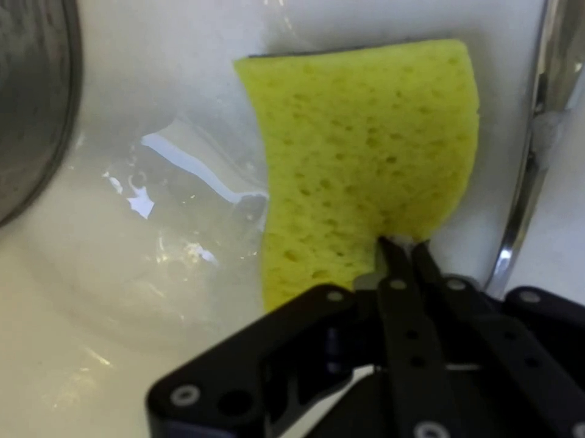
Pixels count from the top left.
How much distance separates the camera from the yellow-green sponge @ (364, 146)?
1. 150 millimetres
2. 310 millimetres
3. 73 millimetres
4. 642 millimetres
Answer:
1
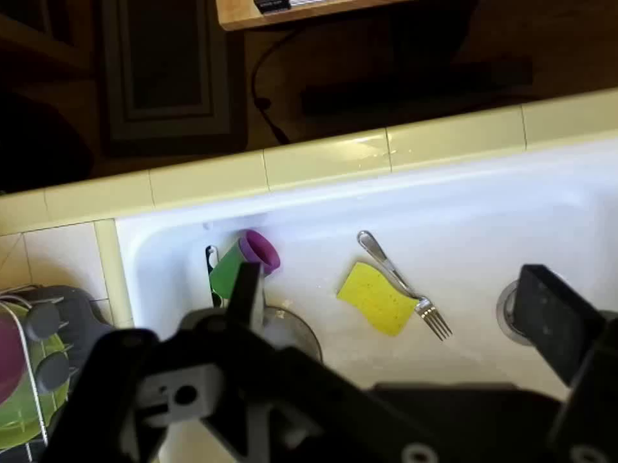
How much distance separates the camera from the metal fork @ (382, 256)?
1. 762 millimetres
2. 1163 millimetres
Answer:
1
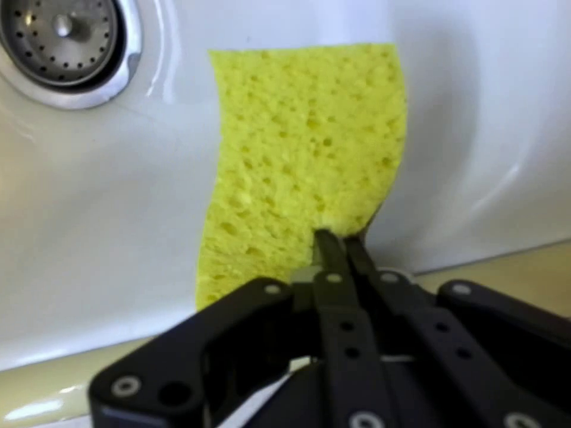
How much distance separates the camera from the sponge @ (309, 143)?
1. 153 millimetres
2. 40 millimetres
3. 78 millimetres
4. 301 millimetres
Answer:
1
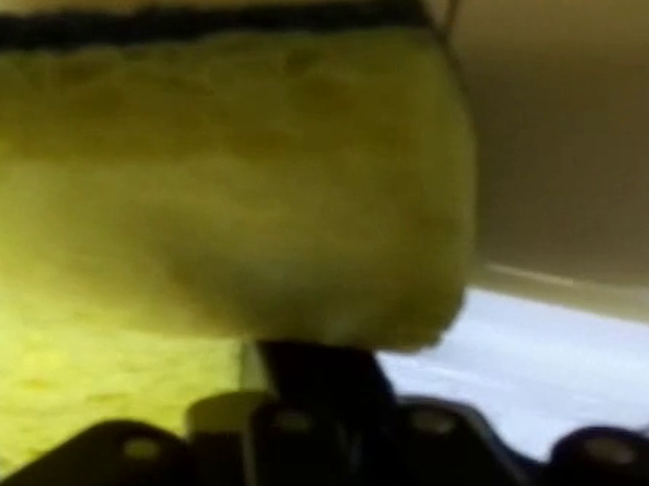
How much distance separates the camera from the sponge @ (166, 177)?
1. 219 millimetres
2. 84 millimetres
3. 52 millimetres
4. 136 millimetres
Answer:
4
